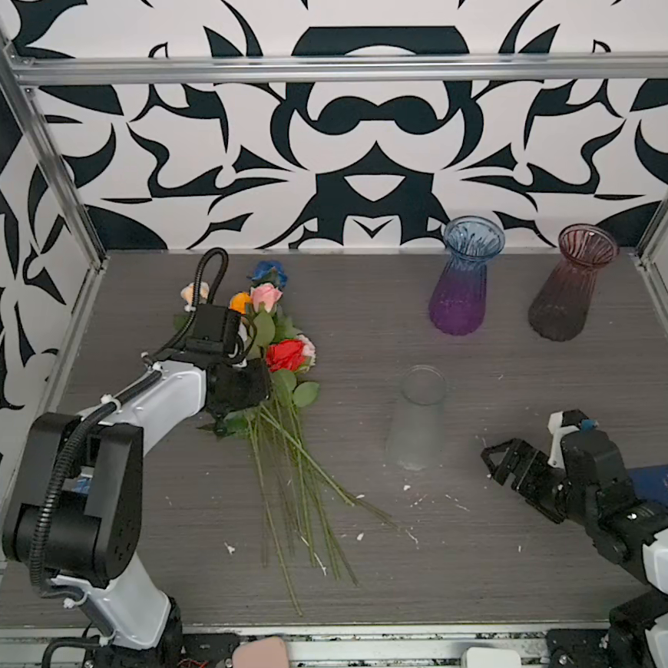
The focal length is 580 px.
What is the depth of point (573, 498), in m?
0.721
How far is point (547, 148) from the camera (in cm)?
111.0
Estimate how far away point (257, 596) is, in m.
0.815
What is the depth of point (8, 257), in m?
0.987
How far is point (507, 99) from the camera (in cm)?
103.0
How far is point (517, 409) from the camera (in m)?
1.004
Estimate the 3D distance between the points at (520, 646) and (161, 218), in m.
0.994
